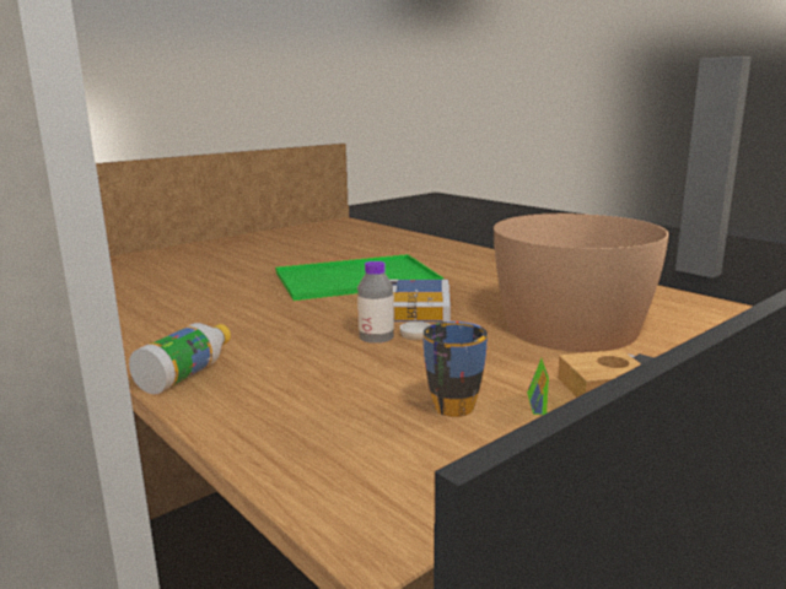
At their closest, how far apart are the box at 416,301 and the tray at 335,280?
about 1.4 cm
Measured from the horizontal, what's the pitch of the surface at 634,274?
about 84 degrees
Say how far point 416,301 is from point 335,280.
about 27.1 cm
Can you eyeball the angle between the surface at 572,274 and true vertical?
about 5 degrees
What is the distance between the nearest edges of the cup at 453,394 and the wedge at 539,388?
about 6.6 cm
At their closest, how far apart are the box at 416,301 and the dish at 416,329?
about 4.1 cm
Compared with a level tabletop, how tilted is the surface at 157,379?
about 90 degrees
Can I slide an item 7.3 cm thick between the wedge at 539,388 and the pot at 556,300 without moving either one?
yes
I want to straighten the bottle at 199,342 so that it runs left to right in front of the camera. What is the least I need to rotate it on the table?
about 65 degrees
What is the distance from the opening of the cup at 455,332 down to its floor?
about 9.3 cm
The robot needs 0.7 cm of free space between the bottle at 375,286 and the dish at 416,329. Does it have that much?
yes
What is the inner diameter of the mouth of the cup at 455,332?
about 6.7 cm
